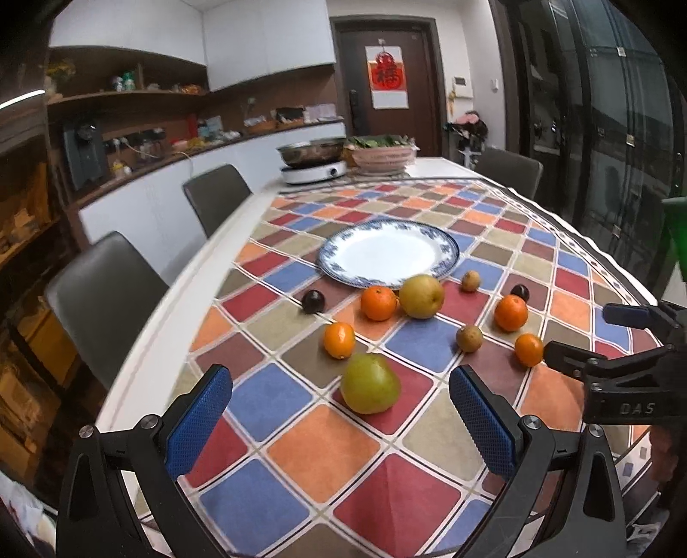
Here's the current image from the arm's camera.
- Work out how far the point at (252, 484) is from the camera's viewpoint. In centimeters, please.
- Close to 15.6 cm.
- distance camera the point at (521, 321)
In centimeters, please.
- 22.9 cm, roughly.
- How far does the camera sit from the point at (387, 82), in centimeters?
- That's 183.2 cm.
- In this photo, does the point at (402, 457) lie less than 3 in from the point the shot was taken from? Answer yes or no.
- No
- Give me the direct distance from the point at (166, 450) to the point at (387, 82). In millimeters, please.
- Around 2700 mm.
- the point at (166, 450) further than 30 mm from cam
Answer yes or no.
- Yes
